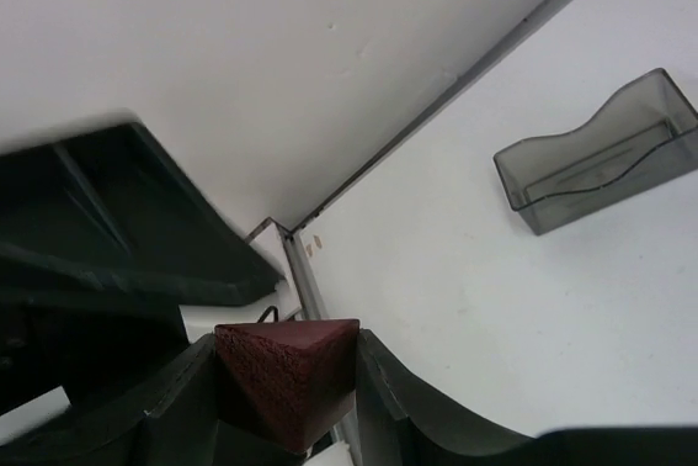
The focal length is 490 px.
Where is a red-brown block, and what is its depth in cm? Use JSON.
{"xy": [288, 386], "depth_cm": 12.2}
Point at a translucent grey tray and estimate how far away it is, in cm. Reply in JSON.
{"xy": [637, 144], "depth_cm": 47.9}
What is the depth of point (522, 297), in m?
0.497
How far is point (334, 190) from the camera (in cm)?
85.5
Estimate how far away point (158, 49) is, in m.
0.603
